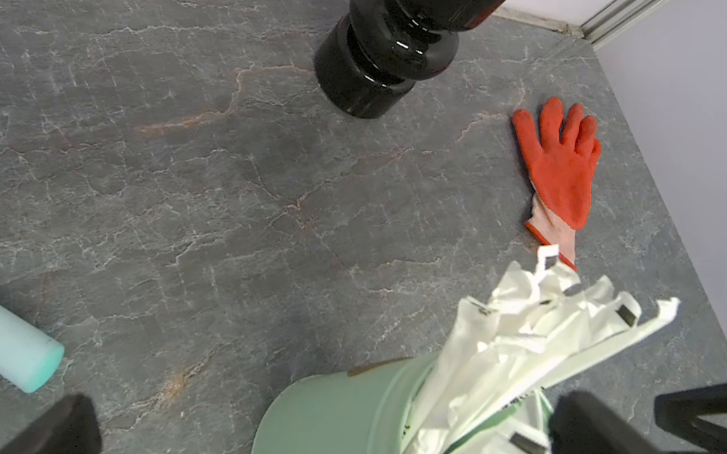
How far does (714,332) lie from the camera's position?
2.198 feet

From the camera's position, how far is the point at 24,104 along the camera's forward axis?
292 millimetres

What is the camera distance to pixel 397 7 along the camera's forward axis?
0.350m

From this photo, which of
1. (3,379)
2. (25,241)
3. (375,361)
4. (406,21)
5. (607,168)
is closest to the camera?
(3,379)

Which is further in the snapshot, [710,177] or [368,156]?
[710,177]

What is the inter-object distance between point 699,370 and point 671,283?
9.5 cm

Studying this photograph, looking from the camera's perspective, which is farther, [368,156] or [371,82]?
[368,156]

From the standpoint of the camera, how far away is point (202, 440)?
0.993 ft

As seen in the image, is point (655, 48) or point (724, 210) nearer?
point (724, 210)

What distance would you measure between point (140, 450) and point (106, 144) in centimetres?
18.5

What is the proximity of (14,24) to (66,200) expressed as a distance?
132mm

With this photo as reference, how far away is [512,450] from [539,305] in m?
0.044

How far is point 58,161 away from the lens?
0.295 metres

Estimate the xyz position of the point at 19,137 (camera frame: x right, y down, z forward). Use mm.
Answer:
(-226, -54, 285)

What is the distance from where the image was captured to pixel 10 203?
27.4cm

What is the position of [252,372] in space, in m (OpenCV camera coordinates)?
(-0.077, 0.090, 0.330)

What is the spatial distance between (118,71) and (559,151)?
0.493 meters

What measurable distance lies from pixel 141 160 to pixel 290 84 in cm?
15.3

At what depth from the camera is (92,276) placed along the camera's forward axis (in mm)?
290

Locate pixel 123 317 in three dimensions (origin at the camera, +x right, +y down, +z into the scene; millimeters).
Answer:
(-152, 52, 294)

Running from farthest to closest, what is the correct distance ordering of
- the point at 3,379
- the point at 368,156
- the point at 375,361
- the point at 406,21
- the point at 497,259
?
the point at 497,259 → the point at 368,156 → the point at 375,361 → the point at 406,21 → the point at 3,379

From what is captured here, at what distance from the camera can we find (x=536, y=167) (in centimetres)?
55.6

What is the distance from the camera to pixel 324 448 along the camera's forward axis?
241mm
